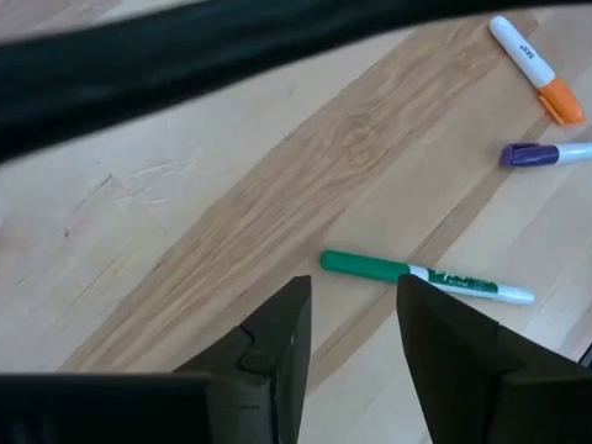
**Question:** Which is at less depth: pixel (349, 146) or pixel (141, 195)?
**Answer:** pixel (141, 195)

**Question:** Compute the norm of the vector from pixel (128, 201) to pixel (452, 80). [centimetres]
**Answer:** 18.1 cm

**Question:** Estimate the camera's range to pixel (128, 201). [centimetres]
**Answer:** 17.5 cm

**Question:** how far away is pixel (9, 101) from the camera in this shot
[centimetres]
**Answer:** 16.2 cm

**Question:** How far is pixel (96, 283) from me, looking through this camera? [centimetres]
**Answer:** 17.1 cm

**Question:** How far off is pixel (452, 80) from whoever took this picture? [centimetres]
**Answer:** 22.1 cm

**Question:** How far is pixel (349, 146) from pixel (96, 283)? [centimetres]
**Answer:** 13.2 cm

